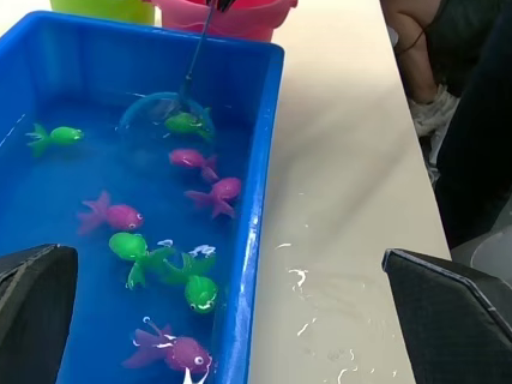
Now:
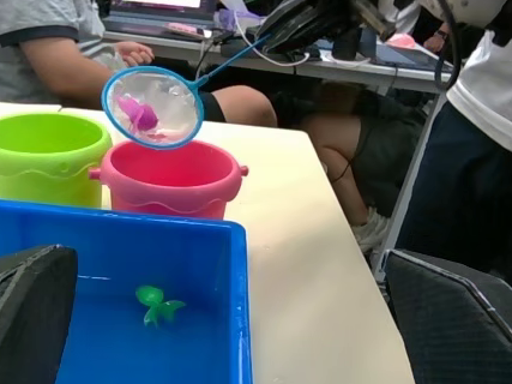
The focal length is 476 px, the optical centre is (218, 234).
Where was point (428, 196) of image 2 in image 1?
[499, 61]
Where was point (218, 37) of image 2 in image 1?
out of view
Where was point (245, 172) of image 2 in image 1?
[294, 2]
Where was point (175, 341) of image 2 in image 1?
[212, 152]
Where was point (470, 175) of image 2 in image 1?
out of view
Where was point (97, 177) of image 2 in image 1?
out of view
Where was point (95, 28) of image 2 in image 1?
out of view
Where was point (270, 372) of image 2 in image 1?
[296, 188]
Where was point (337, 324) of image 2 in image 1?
[368, 158]
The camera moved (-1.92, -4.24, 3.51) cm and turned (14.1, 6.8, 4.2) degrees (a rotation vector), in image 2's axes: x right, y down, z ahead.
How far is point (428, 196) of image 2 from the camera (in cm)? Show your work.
In image 1: (499, 61)
Lens distortion: too large to triangulate
Depth ≈ 79.1 cm
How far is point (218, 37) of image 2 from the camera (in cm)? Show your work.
In image 1: out of view, so can't triangulate
Depth ≈ 130.8 cm
